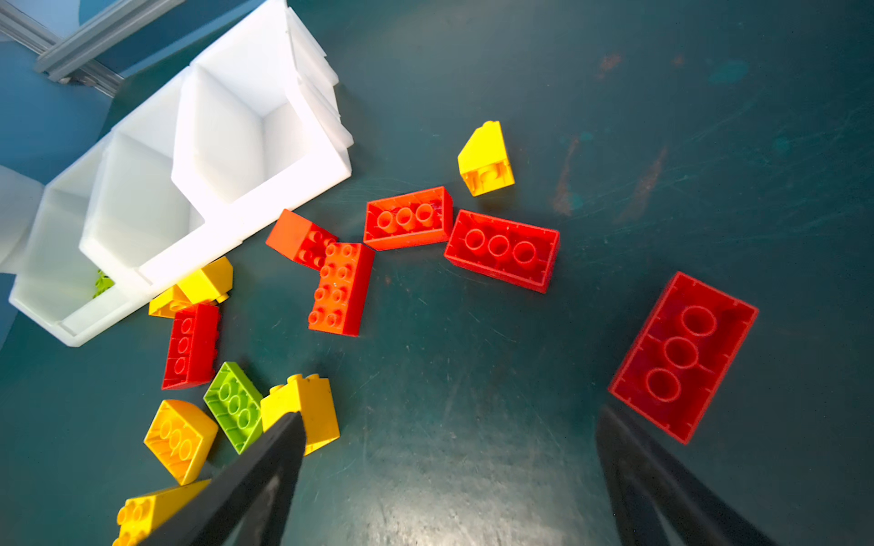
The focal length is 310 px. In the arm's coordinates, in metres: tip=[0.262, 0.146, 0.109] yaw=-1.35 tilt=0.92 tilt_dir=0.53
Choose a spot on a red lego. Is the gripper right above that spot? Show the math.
Red lego: pixel (699, 323)
Where the gripper would land: (498, 407)
Offset right in the picture ≈ 0.102 m
Offset up in the picture ≈ 0.035 m
Picture right, in the arm's axes = (cos(yaw), sin(yaw)) = (cos(-1.35), sin(-1.35)) = (0.219, -0.976)
Picture up, in the arm's axes = (-sin(yaw), cos(yaw)) = (0.976, 0.219)
Move = offset right × picture right + offset up × picture up = 0.102 × (0.219, -0.976) + 0.035 × (0.976, 0.219) = (0.056, -0.092) m
Target = tip + move = (0.262, 0.146) + (0.056, -0.092) = (0.318, 0.054) m
Length of the move = √(0.056² + (-0.092)²) = 0.108 m
Lined up (within 0.02 m)? 0.108 ≥ 0.02, so no
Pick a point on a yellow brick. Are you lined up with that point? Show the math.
Yellow brick: pixel (484, 164)
Where the gripper would land: (498, 407)
Offset right in the picture ≈ 0.009 m (as if seen from straight overhead; perspective puts the point's pixel left of the landing spot)
Offset up in the picture ≈ 0.136 m
Picture right, in the arm's axes = (cos(yaw), sin(yaw)) = (cos(-1.35), sin(-1.35)) = (0.219, -0.976)
Picture up, in the arm's axes = (-sin(yaw), cos(yaw)) = (0.976, 0.219)
Move = offset right × picture right + offset up × picture up = 0.009 × (0.219, -0.976) + 0.136 × (0.976, 0.219) = (0.135, 0.021) m
Target = tip + move = (0.262, 0.146) + (0.135, 0.021) = (0.397, 0.167) m
Length of the move = √(0.135² + 0.021²) = 0.137 m
Lined up (within 0.02 m)? 0.137 ≥ 0.02, so no
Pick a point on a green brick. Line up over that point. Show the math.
Green brick: pixel (232, 399)
Where the gripper would land: (498, 407)
Offset right in the picture ≈ -0.209 m
Offset up in the picture ≈ 0.004 m
Picture right, in the arm's axes = (cos(yaw), sin(yaw)) = (cos(-1.35), sin(-1.35)) = (0.219, -0.976)
Picture up, in the arm's axes = (-sin(yaw), cos(yaw)) = (0.976, 0.219)
Move = offset right × picture right + offset up × picture up = -0.209 × (0.219, -0.976) + 0.004 × (0.976, 0.219) = (-0.042, 0.205) m
Target = tip + move = (0.262, 0.146) + (-0.042, 0.205) = (0.220, 0.351) m
Length of the move = √((-0.042)² + 0.205²) = 0.209 m
Lined up before the move (within 0.02 m)? 0.209 ≥ 0.02, so no
